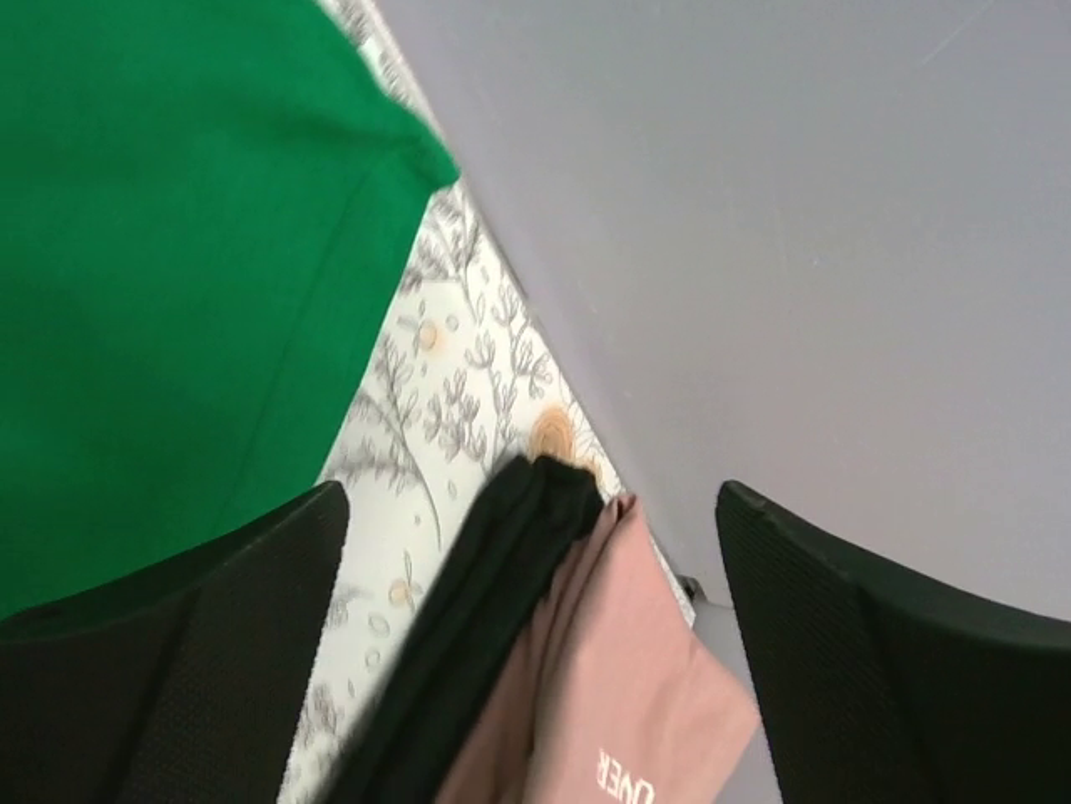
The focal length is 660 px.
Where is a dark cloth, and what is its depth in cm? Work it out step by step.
Position in the image: (538, 506)
Edges: (419, 615), (503, 664)
Span in the image = sqrt((503 - 419)**2 + (664 - 615)**2) = 97 px
Actual span ~ 3.8 cm
Depth = focal length * actual span / span in the image = 660 * 3.8 / 97 = 25.9 cm
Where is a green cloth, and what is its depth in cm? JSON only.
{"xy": [218, 185], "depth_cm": 16.5}
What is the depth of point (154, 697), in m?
0.075
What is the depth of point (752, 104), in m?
0.198
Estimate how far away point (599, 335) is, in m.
0.313
